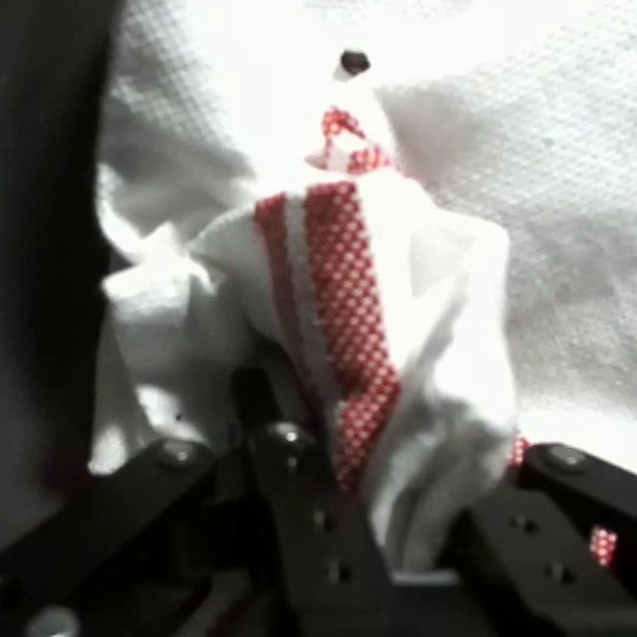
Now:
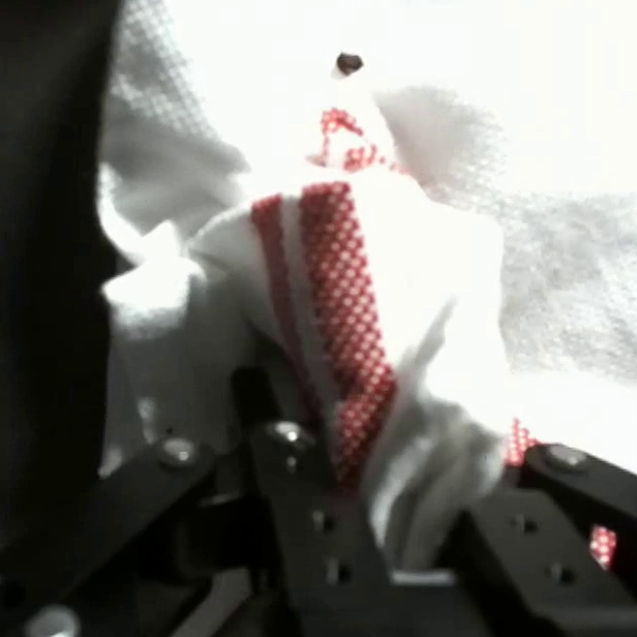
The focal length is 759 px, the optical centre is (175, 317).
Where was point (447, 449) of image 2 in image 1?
moved
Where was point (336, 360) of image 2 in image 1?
moved
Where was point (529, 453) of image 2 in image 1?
moved
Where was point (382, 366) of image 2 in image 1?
moved
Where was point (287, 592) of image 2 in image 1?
on the gripper
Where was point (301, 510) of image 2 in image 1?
on the gripper
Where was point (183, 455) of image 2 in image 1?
on the gripper
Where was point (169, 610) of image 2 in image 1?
on the gripper
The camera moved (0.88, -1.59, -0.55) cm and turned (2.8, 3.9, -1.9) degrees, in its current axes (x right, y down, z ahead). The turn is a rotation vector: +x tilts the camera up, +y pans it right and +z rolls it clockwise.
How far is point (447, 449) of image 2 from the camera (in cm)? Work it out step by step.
In image 1: it moved, so can't triangulate
Depth ≈ 11.4 cm
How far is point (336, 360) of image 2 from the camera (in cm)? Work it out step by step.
In image 1: it moved, so can't triangulate
Depth ≈ 12.3 cm
